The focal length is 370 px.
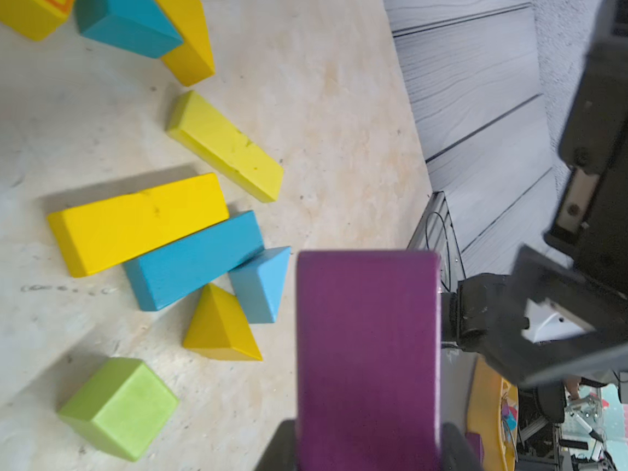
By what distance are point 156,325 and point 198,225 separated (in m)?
0.057

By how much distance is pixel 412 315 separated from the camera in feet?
0.238

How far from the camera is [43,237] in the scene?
179 mm

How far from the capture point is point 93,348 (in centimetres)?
19.2

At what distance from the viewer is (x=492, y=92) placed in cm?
60.3

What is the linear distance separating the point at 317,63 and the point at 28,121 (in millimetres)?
271

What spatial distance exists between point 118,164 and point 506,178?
0.669 m

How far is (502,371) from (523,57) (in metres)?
0.614

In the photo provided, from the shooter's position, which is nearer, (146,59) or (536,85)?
(146,59)

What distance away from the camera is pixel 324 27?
40.4cm

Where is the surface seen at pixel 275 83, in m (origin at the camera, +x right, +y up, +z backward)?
(-0.031, 0.123, -0.323)

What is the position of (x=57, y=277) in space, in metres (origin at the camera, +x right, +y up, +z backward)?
(-0.114, -0.017, -0.182)

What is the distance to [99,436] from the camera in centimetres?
17.2

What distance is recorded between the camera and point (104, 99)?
206 mm

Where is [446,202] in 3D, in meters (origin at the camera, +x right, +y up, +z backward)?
(0.278, 0.064, -0.730)

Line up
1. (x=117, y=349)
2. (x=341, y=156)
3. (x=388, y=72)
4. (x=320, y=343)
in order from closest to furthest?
(x=320, y=343) → (x=117, y=349) → (x=341, y=156) → (x=388, y=72)

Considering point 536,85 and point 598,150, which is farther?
point 536,85

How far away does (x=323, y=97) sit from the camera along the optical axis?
387 mm

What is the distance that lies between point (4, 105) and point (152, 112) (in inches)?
2.67

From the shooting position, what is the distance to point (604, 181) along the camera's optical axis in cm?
13.3

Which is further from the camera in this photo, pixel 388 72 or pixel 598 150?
pixel 388 72

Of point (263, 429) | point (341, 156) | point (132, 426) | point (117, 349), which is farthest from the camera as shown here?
point (341, 156)

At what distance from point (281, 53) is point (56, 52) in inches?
7.37
